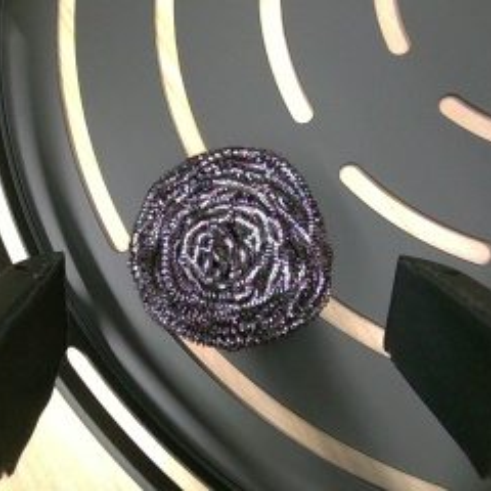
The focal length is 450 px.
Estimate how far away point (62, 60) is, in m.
0.176
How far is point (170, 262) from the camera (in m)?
0.125
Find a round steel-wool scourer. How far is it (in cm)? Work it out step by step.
Pixel: (230, 250)
Edges: (196, 155), (259, 342)
Size in the image = √((259 - 196)² + (342 - 155)²) = 197 px
Physical size ≈ 5.6 cm
Distance from the camera = focal length × physical size / size in the image = 450 × 5.6 / 197 = 12.8 cm
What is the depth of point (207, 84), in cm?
16.6
